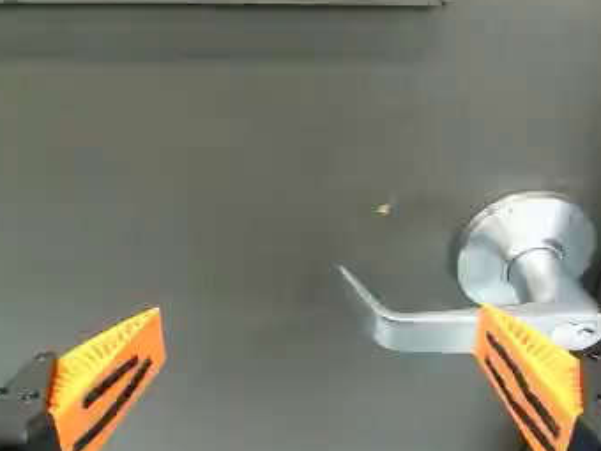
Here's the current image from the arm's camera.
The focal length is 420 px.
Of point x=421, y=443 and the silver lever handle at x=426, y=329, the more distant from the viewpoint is point x=421, y=443.
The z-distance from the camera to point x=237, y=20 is 8.2 inches.
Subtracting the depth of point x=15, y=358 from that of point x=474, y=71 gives -4.5 inches.
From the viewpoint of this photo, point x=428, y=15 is 8.1 inches away.
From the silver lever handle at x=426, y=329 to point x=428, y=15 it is 6.2 inches.
